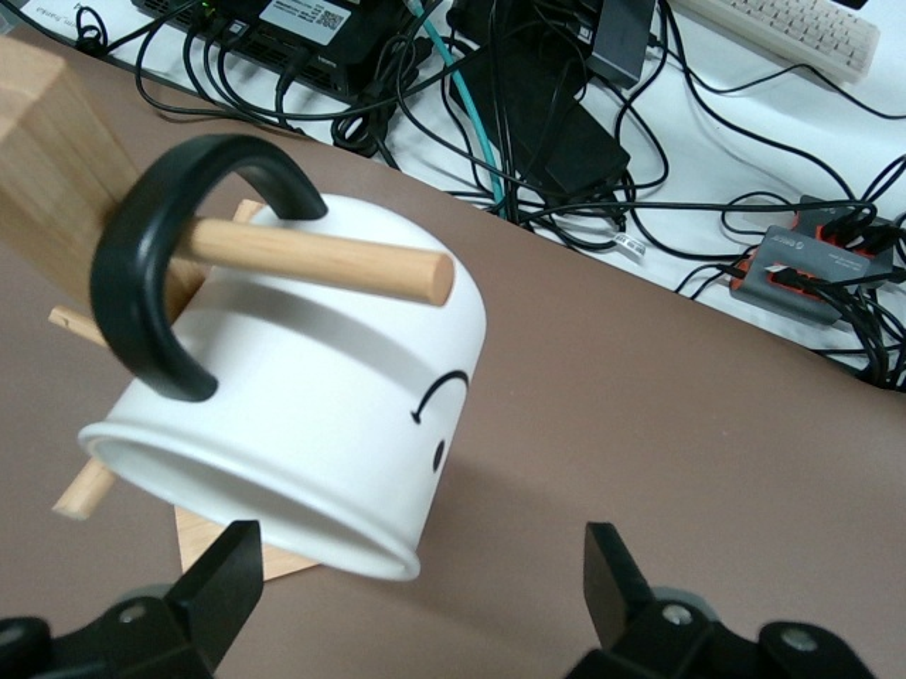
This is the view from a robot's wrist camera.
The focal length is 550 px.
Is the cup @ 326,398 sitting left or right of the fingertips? I'd say left.
